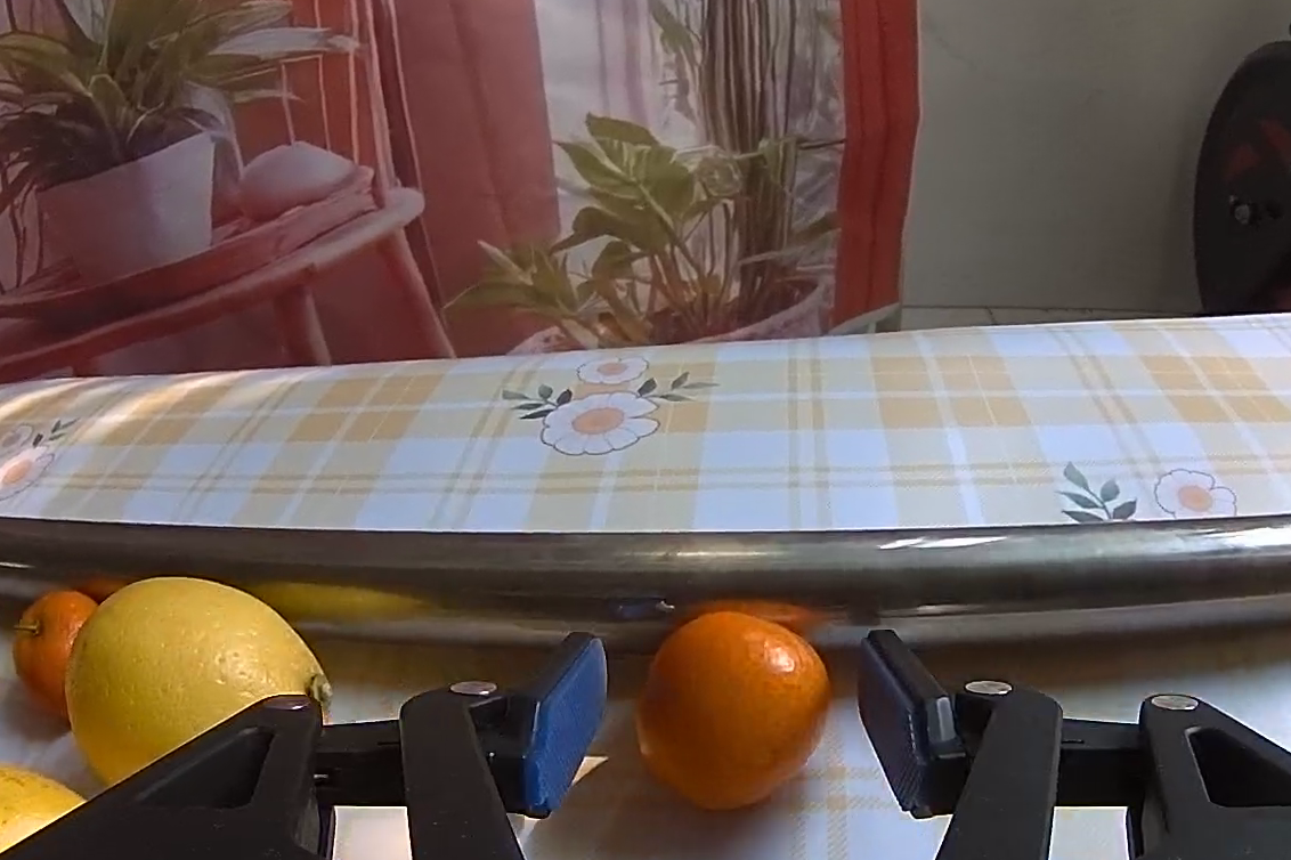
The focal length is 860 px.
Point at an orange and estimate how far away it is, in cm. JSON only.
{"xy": [736, 689], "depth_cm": 14.8}
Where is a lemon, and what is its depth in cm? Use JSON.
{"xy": [165, 658], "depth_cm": 13.4}
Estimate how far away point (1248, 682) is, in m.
0.168
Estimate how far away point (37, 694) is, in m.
0.164
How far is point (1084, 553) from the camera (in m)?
0.175
